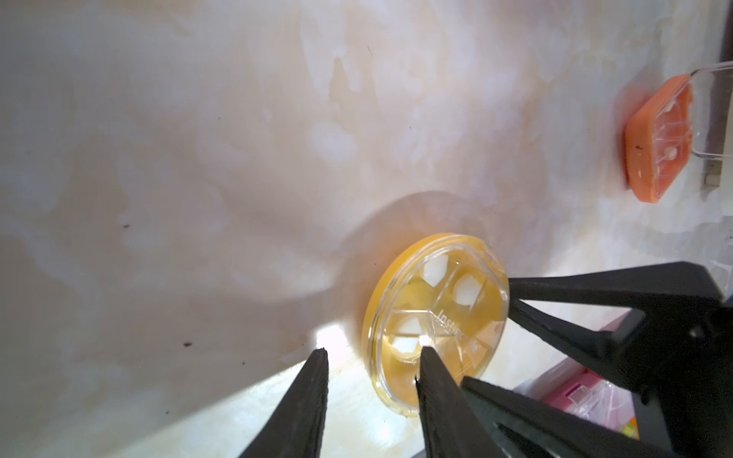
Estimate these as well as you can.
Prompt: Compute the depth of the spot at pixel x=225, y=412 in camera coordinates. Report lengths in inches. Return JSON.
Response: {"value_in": 3.5}

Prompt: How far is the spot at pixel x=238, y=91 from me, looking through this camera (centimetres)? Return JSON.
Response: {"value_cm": 7.6}

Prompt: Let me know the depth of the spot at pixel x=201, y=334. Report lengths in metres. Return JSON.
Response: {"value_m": 0.082}

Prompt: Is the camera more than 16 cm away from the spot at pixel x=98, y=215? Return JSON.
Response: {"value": false}

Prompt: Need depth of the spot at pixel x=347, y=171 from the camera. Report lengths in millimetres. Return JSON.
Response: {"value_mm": 95}

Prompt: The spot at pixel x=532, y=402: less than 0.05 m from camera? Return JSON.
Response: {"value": false}

